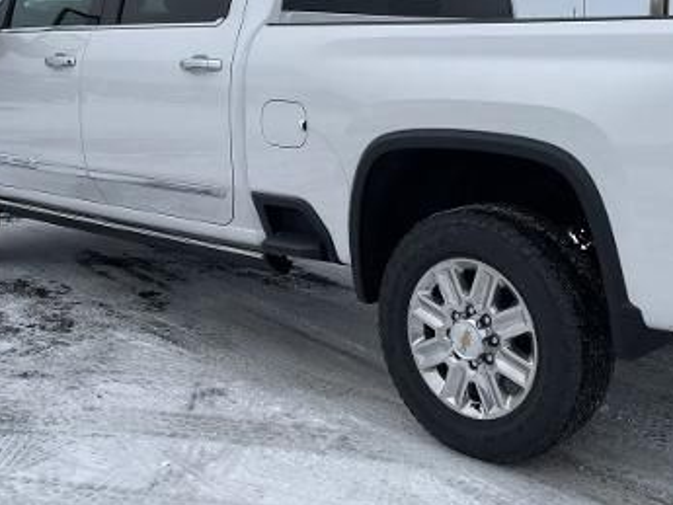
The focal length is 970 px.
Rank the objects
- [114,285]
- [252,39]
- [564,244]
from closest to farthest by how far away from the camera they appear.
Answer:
1. [564,244]
2. [252,39]
3. [114,285]

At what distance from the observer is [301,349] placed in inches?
171

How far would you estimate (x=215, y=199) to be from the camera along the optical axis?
396cm

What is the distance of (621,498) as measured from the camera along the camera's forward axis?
299 cm

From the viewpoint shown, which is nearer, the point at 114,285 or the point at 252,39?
the point at 252,39

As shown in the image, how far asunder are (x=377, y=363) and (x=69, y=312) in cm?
168

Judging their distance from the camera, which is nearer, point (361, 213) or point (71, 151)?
point (361, 213)

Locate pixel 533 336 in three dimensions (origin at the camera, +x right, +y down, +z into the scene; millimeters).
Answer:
(599, 257, 2934)

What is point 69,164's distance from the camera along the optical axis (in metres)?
4.69

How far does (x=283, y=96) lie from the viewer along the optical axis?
353cm

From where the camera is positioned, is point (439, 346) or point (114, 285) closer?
point (439, 346)

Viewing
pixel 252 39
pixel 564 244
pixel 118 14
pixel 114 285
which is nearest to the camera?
pixel 564 244

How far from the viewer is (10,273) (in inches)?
226

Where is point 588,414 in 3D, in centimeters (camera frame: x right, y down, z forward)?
(78, 51, 300)

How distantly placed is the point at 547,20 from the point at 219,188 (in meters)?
1.62

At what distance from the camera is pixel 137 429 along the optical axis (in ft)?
11.7

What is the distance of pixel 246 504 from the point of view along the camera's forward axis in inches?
118

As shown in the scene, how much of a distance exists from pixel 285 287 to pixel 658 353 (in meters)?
2.07

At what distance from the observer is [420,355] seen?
10.8 ft

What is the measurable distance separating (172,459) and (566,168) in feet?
5.28

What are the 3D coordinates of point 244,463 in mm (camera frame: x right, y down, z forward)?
(-290, 679, 3273)

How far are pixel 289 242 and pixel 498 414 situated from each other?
1.10 meters

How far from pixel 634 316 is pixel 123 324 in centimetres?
275
